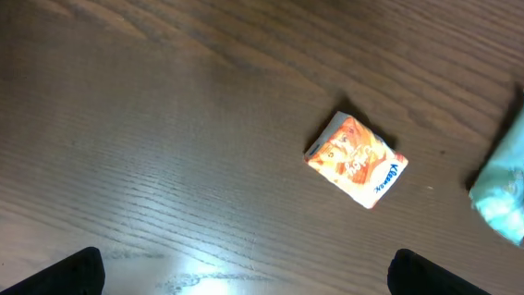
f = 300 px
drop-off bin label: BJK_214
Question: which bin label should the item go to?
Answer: It should go to the bin labelled BJK_214.

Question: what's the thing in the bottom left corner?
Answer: A dark gripper fingertip

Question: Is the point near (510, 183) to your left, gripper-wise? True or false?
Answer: False

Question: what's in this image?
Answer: A dark wood-grain surface with a small orange and white packet on it, a shiny teal item partly in view at the right edge, and two dark gripper tips at the bottom corners.

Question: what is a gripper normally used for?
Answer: It's used to grasp and hold objects so they can be moved.

